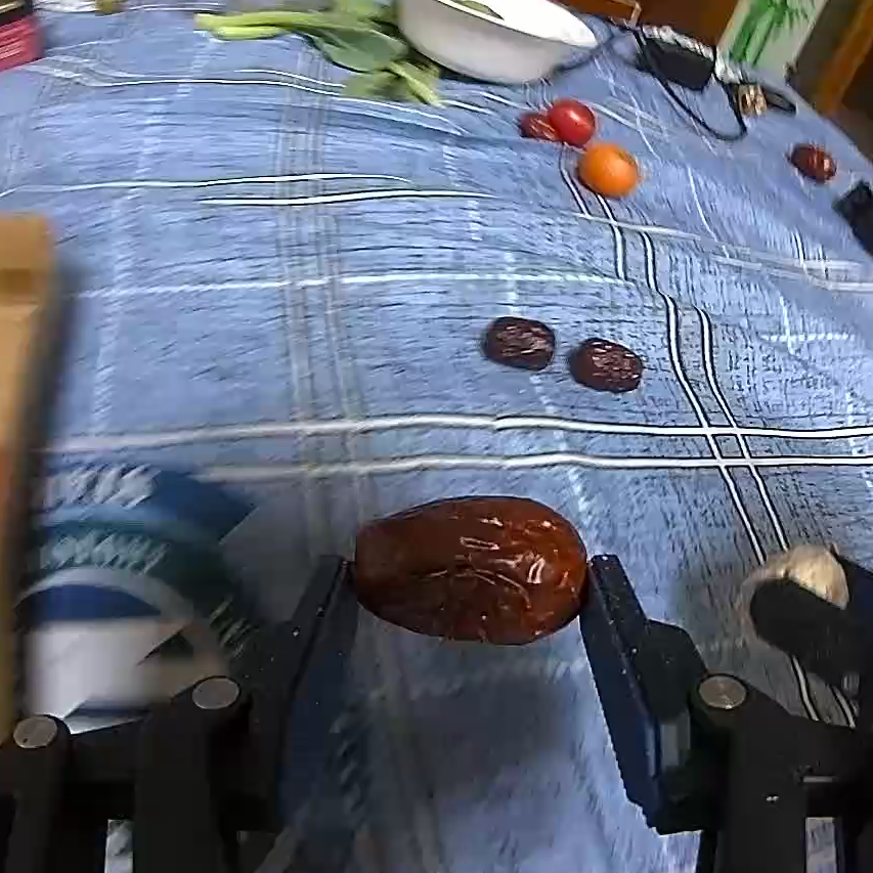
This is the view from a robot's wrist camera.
What gripper opening do I need for the red date? Give it in cm. Round it. Answer: 3
How long is the red date? Give it in cm. Round it. Answer: 4
